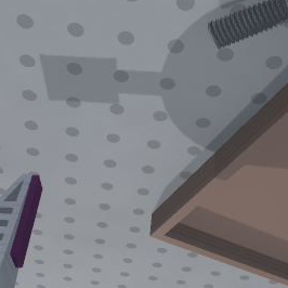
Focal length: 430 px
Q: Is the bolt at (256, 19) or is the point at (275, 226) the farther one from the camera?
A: point at (275, 226)
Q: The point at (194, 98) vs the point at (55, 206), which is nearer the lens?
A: point at (194, 98)
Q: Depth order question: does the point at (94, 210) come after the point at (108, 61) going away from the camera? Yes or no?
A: Yes
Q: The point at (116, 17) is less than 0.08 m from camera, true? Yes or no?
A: No
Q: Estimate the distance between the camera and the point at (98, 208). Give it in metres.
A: 0.237
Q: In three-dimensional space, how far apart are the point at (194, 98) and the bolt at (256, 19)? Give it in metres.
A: 0.049
